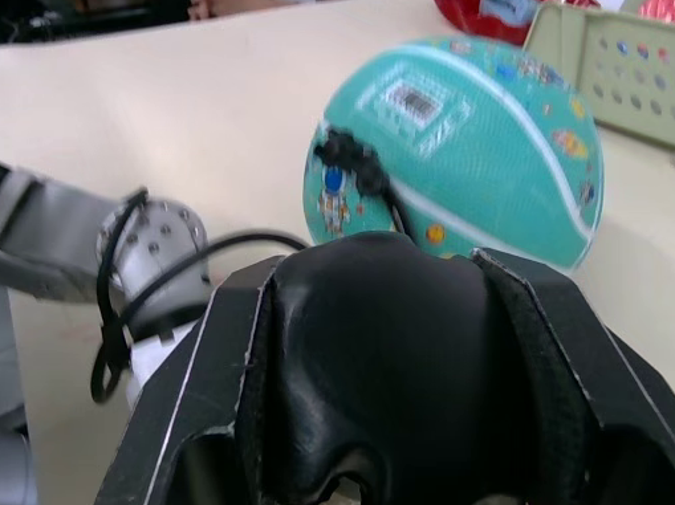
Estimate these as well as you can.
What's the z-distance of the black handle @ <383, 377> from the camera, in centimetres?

6.6

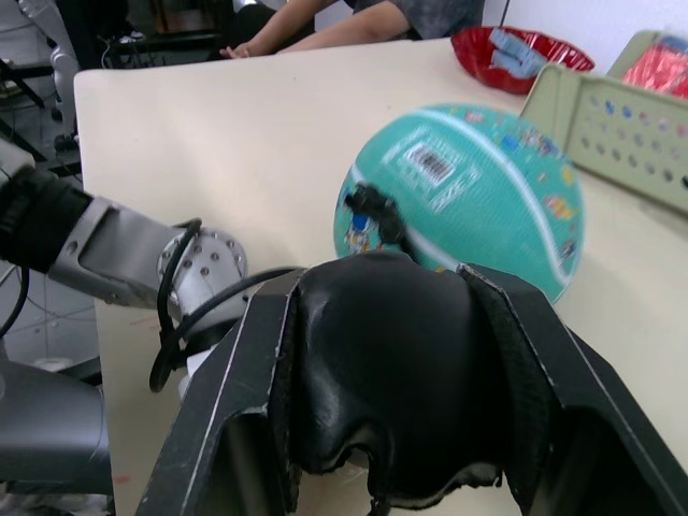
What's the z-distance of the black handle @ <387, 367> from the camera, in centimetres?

6.6

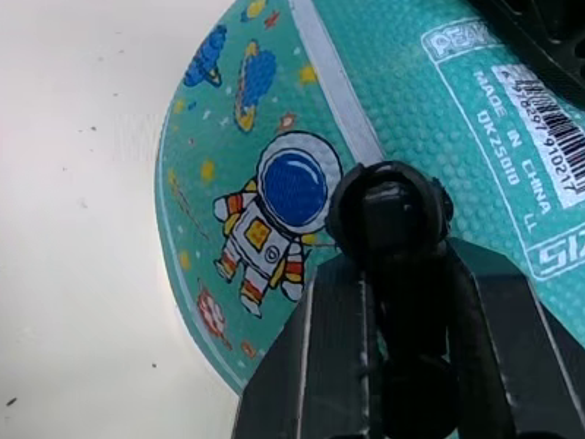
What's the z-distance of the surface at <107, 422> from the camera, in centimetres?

18.8

